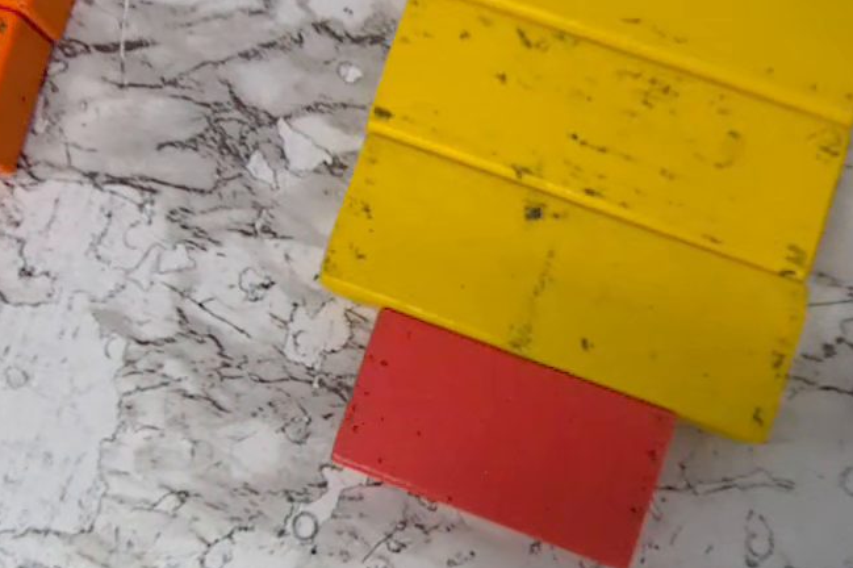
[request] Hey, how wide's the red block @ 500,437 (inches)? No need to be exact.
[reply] Roughly 1 in.
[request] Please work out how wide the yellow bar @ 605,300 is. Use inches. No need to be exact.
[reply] 1 in or so.
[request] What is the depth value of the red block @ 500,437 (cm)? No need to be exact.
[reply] Estimated at 17 cm.
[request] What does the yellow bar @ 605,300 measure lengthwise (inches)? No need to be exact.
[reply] That's around 4 in.
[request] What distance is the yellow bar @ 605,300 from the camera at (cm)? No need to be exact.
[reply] Around 17 cm.
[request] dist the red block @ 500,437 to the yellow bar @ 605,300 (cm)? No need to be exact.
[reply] roughly 3 cm
